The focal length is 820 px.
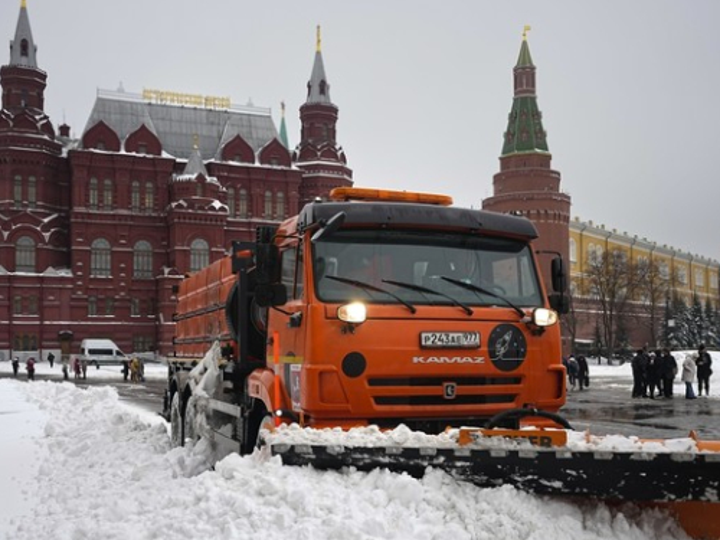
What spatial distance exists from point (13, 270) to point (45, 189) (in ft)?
23.1

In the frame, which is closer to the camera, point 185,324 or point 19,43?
point 185,324

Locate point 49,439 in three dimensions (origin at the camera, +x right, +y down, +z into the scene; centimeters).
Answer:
(-515, 282, 1345)

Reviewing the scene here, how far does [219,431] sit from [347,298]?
315cm

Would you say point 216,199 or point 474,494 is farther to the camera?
point 216,199

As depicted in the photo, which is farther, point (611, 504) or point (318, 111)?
point (318, 111)

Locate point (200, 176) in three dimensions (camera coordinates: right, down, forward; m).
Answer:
(-12.95, -7.61, 66.50)

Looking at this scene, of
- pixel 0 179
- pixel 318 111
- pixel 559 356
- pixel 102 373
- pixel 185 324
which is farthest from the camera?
pixel 318 111

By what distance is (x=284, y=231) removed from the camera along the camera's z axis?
7.75 metres

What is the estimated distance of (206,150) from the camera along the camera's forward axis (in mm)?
73622

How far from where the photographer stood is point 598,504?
517cm

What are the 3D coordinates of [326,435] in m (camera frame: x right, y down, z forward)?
(-0.22, 1.08, 5.37)

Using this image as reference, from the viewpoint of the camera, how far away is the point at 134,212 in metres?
66.3

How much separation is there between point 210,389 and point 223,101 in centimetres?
7098

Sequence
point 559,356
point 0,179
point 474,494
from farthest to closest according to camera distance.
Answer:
point 0,179, point 559,356, point 474,494

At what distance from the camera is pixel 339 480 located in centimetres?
509

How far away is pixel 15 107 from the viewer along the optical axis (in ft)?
212

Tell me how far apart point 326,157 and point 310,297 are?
69.1m

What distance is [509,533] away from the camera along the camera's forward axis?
190 inches

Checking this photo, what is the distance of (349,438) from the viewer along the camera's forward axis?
17.4 feet

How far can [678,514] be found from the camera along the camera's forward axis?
5.25 meters

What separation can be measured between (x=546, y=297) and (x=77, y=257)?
201 ft

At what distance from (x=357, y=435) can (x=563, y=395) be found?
8.16 ft
